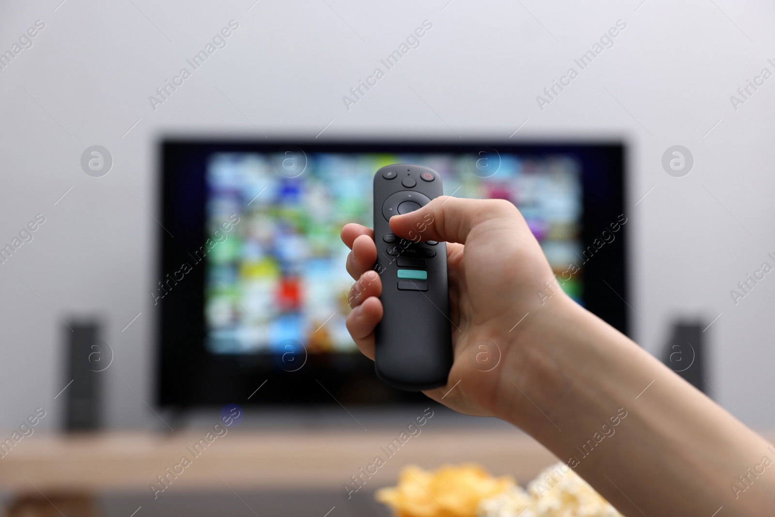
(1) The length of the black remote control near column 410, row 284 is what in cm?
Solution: 14.0 centimetres
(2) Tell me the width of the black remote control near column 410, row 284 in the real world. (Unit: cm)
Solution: 3.9 centimetres
